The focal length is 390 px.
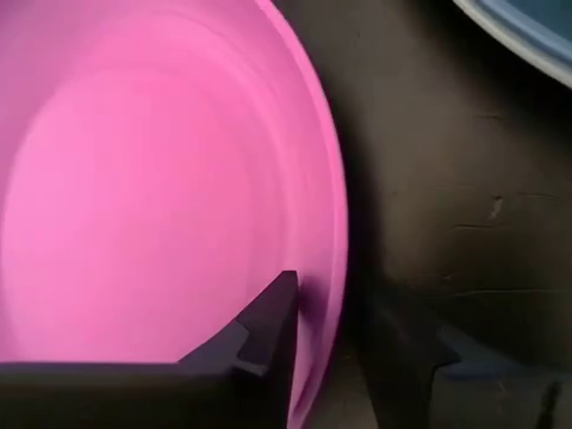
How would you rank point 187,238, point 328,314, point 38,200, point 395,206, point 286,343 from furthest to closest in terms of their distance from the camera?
point 38,200
point 187,238
point 395,206
point 328,314
point 286,343

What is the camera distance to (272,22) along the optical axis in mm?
108

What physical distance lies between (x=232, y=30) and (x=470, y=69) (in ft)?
0.240

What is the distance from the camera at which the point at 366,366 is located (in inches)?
3.52

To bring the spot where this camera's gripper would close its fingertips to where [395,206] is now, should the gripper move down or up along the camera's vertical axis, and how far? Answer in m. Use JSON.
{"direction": "up", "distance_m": 0.022}

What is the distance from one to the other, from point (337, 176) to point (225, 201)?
0.047 m

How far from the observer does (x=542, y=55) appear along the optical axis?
8.2cm

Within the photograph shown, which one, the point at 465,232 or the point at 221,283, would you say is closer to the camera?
the point at 465,232

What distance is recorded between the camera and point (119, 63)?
150 mm

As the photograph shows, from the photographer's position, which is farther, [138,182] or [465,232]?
[138,182]

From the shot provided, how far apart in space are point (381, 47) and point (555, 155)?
0.056m

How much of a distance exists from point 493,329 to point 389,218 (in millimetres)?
39

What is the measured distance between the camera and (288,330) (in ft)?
0.245

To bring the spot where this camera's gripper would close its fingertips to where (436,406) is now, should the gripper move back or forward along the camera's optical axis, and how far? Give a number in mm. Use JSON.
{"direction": "back", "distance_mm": 52}

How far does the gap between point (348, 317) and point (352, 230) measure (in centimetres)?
2.5

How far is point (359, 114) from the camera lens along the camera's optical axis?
0.117 meters

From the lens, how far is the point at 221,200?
0.426 ft

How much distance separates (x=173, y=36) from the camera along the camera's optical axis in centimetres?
13.9

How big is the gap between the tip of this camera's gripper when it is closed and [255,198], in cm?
3.6

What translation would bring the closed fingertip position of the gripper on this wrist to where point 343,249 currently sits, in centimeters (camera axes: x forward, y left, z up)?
(-1.6, -0.4, 1.2)

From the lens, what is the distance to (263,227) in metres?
0.122

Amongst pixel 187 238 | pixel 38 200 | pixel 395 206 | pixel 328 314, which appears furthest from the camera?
pixel 38 200

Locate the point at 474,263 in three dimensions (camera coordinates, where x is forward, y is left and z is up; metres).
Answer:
(0.101, -0.050, -0.013)

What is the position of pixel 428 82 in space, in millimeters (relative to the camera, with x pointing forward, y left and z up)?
(109, -40, 37)

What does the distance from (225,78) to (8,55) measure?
0.097 metres

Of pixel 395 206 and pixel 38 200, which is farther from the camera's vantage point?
pixel 38 200

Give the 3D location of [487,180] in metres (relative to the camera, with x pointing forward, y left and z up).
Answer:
(0.102, -0.054, 0.009)
